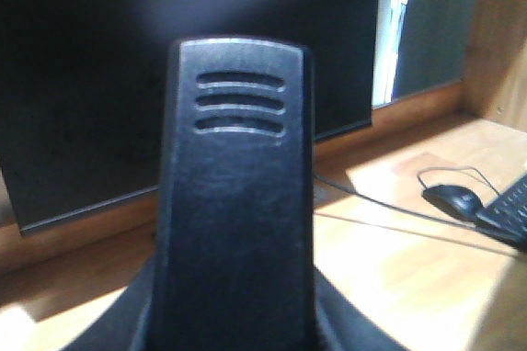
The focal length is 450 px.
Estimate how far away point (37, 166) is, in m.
0.492
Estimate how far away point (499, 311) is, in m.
0.589
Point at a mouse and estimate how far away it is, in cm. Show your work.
Position in the image: (453, 201)
Endpoints: (425, 186), (478, 211)
Span in pixels = sqrt((478 - 425)^2 + (211 - 186)^2) = 59 px
Physical span: about 10.2 cm
Depth = focal length * physical span / span in pixels = 450 * 10.2 / 59 = 77.8 cm
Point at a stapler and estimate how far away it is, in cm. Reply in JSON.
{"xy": [234, 227], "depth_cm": 9.4}
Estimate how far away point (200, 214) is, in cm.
9.5
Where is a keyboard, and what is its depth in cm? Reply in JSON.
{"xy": [515, 210], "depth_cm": 73.7}
